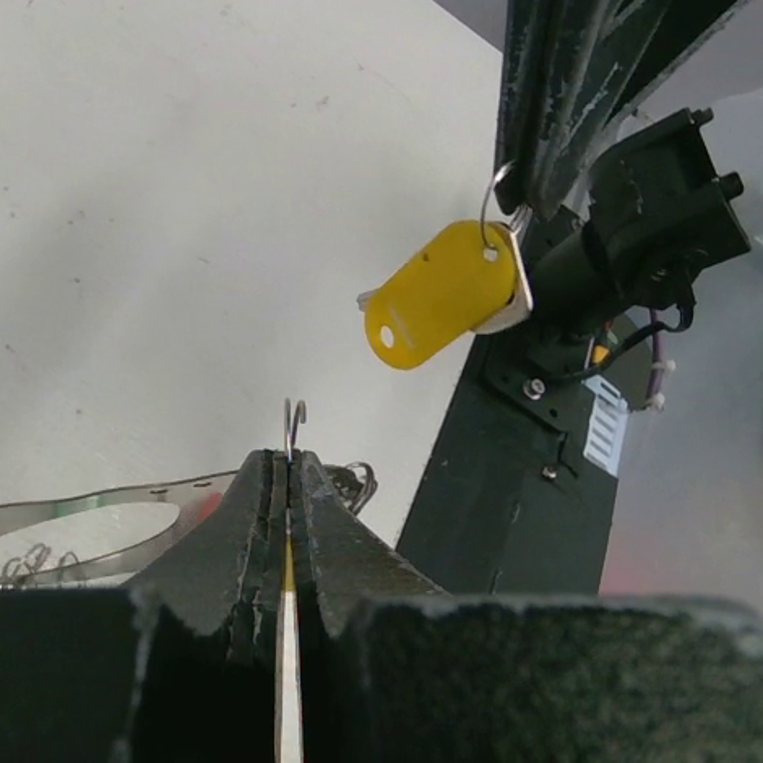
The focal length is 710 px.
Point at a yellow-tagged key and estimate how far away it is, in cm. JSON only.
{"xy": [452, 284], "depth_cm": 15.6}
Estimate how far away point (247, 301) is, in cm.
39.8
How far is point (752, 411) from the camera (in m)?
0.557
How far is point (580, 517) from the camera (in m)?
0.433
